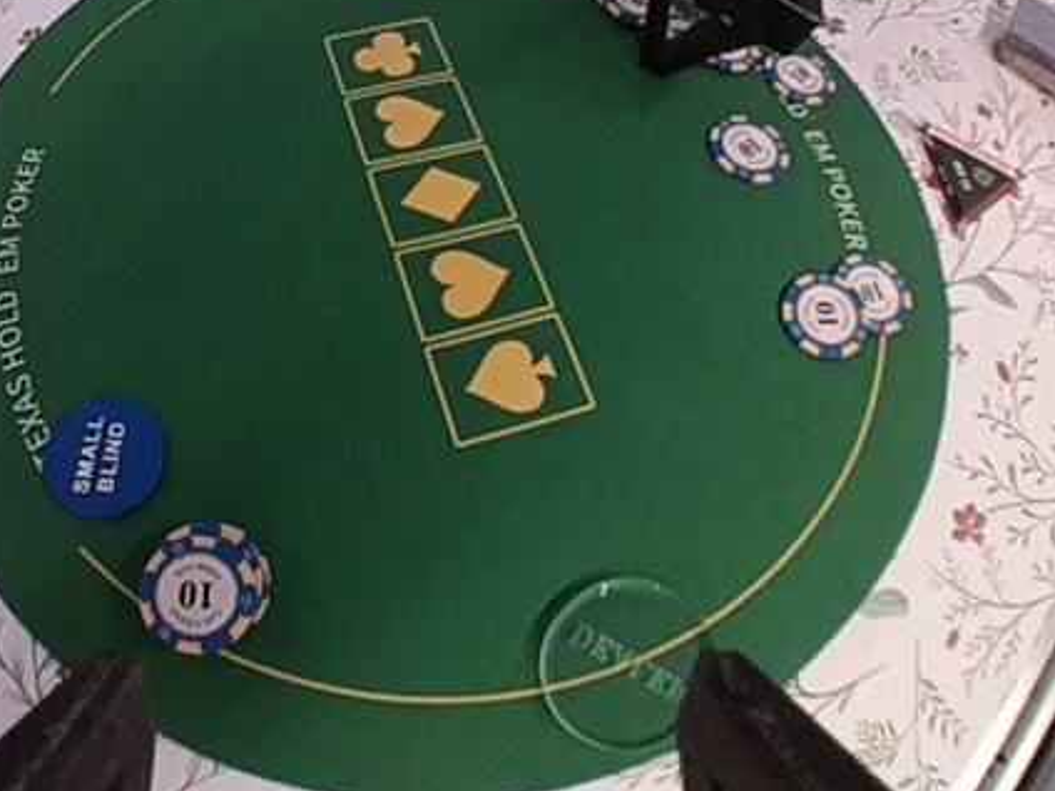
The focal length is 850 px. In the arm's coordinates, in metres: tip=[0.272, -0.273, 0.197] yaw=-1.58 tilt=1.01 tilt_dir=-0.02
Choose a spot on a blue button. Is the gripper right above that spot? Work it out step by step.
Blue button: at (108, 444)
Spot straight below the gripper: (405, 733)
Gap right in the image ≈ -0.113 m
Gap up in the image ≈ 0.101 m
Image right, in the arm's axes = (cos(yaw), sin(yaw)) = (cos(-1.58), sin(-1.58)) = (-0.009, -1.000)
Image up, in the arm's axes = (-sin(yaw), cos(yaw)) = (1.000, -0.009)
Move = gap right · image right + gap up · image up = -0.113 · (-0.009, -1.000) + 0.101 · (1.000, -0.009) = (0.102, 0.112) m
Target = tip + move = (0.272, -0.273) + (0.102, 0.112) = (0.374, -0.161) m
Distance to move = √(0.102² + 0.112²) = 0.151 m
Lined up (within 0.02 m)? 0.151 ≥ 0.02, so no
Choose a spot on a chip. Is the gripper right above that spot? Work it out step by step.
Chip: at (822, 317)
Spot straight below the gripper: (405, 733)
Gap right in the image ≈ 0.178 m
Gap up in the image ≈ 0.157 m
Image right, in the arm's axes = (cos(yaw), sin(yaw)) = (cos(-1.58), sin(-1.58)) = (-0.009, -1.000)
Image up, in the arm's axes = (-sin(yaw), cos(yaw)) = (1.000, -0.009)
Move = gap right · image right + gap up · image up = 0.178 · (-0.009, -1.000) + 0.157 · (1.000, -0.009) = (0.155, -0.179) m
Target = tip + move = (0.272, -0.273) + (0.155, -0.179) = (0.427, -0.452) m
Distance to move = √(0.155² + (-0.179)²) = 0.237 m
Lined up (within 0.02 m)? 0.237 ≥ 0.02, so no
